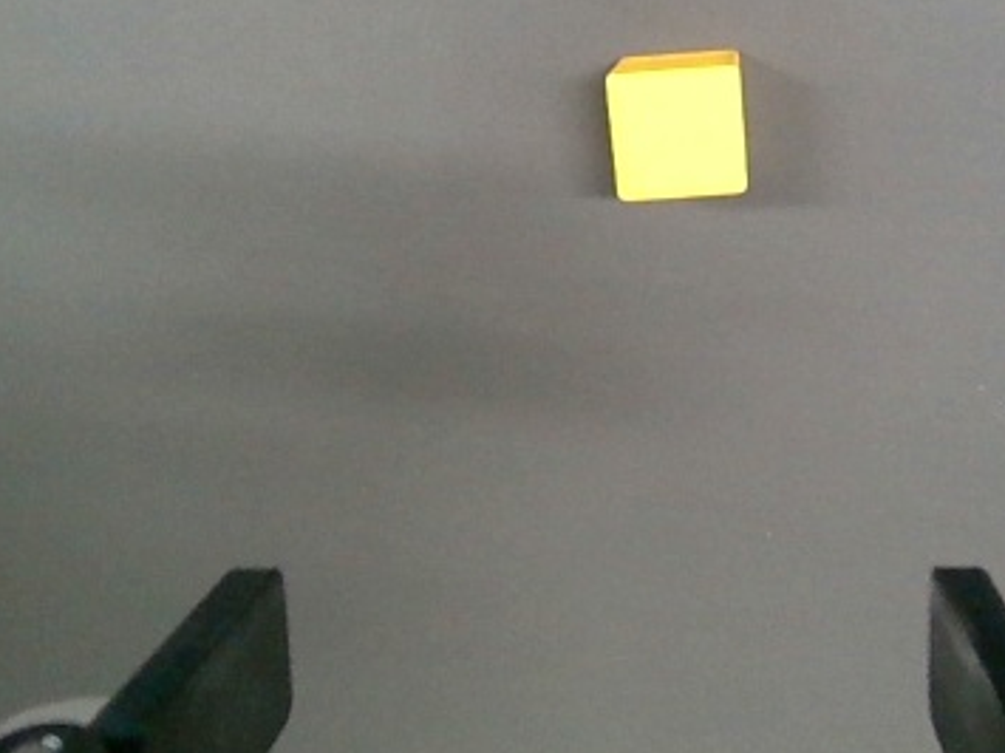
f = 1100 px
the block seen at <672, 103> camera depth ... 413mm.
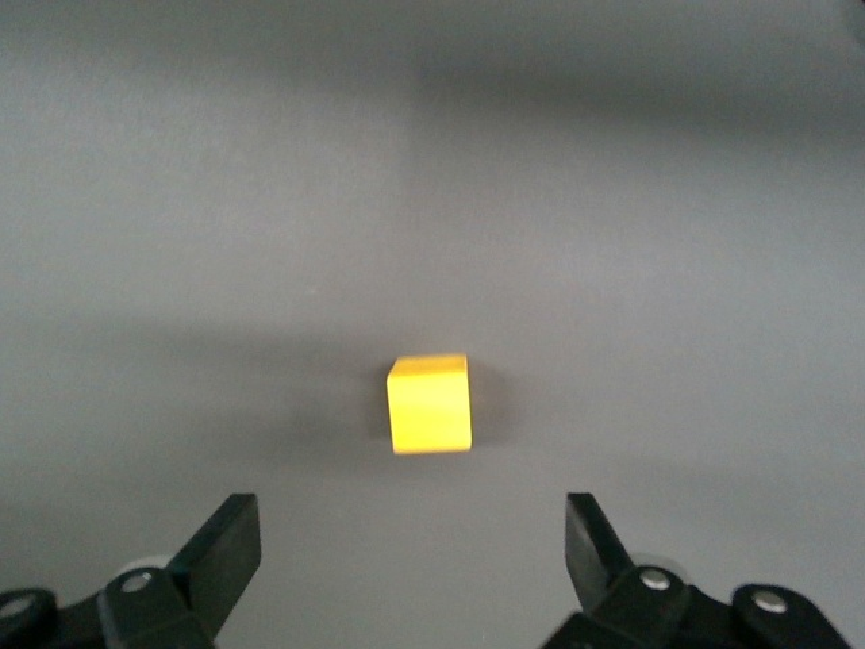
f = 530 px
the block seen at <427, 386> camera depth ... 324mm.
